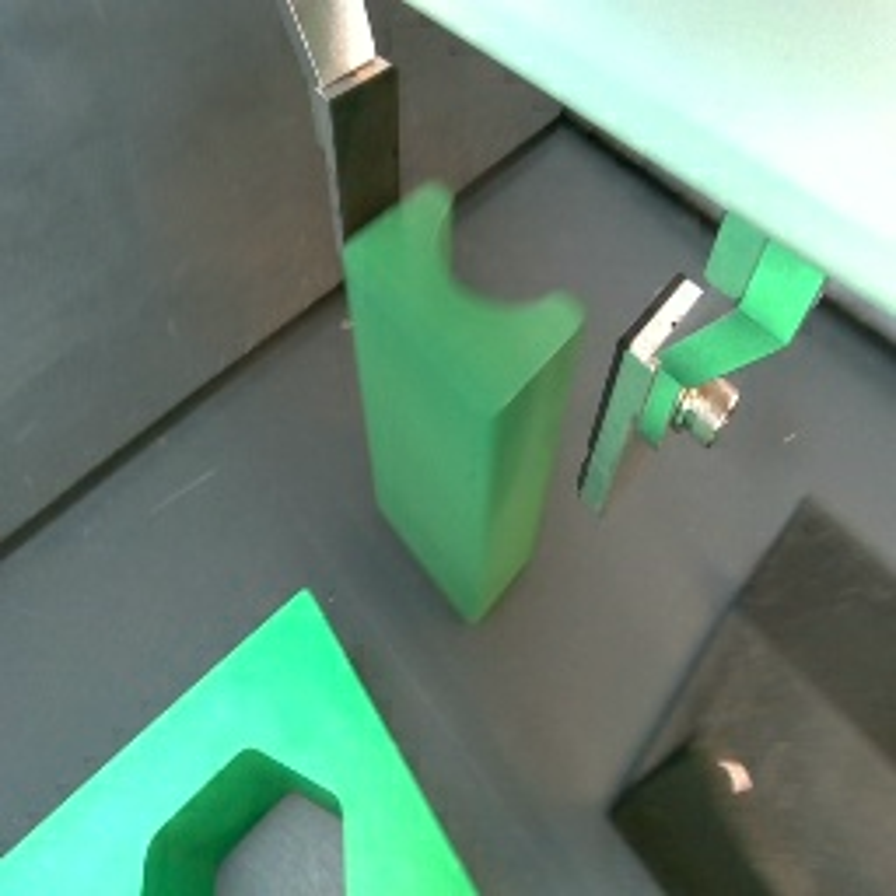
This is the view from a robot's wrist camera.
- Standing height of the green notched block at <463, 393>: 10.0 cm
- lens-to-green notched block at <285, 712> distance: 14.6 cm
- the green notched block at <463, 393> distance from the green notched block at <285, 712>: 7.9 cm
